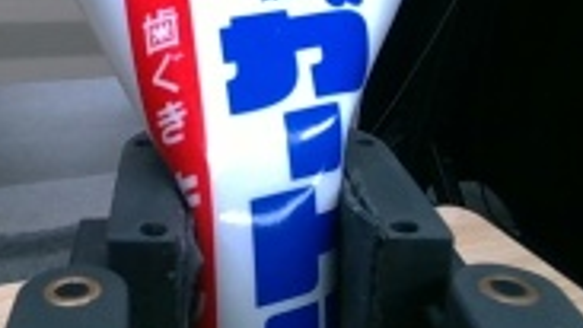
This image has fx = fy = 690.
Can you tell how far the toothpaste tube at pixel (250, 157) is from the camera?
I'd say 8.5cm.

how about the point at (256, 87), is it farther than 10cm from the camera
No

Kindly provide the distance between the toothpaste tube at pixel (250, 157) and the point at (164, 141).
Close to 1.1cm.

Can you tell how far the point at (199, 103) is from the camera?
About 8.3cm from the camera.

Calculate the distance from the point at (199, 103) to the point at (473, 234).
approx 53.7cm

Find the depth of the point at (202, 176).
8.5cm or so.

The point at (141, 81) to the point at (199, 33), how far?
It's about 0.9cm.

